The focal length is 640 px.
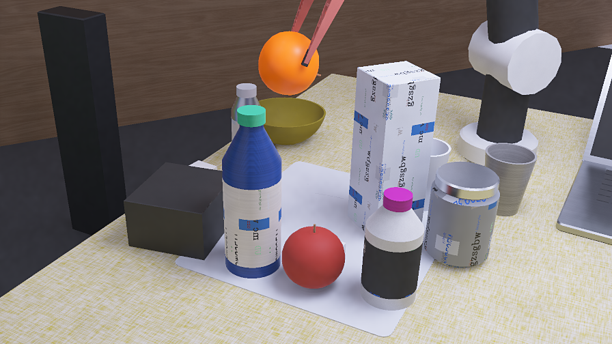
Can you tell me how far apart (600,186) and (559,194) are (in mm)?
61

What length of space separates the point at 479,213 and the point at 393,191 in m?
0.124

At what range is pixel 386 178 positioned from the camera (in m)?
0.764

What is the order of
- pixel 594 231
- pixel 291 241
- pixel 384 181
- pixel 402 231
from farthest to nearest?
pixel 594 231 > pixel 384 181 > pixel 291 241 > pixel 402 231

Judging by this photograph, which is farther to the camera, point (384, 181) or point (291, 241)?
point (384, 181)

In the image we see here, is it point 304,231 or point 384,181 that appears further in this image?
point 384,181

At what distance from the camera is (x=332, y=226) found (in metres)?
0.830

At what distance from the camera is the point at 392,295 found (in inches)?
26.51

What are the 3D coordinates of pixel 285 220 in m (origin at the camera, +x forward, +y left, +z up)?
(0.841, 0.028, -0.065)

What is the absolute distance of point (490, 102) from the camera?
3.232 feet

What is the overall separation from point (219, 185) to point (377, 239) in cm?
23.1

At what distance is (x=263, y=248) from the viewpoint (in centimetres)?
71.1

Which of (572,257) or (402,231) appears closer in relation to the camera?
(402,231)

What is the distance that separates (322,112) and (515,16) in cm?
34.4

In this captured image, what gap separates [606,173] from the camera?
96.8 cm

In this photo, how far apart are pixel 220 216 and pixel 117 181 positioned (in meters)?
1.544

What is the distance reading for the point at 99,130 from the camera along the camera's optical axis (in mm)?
2084

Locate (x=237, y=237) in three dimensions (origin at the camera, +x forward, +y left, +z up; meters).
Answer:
(0.705, 0.076, -0.073)

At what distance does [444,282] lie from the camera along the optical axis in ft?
2.402

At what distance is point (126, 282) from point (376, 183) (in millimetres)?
313

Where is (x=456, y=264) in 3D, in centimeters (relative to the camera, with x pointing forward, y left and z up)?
(74.8, -17.7, -10.9)

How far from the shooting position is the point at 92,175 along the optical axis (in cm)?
217.7

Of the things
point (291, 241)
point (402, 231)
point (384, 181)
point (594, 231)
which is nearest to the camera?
point (402, 231)
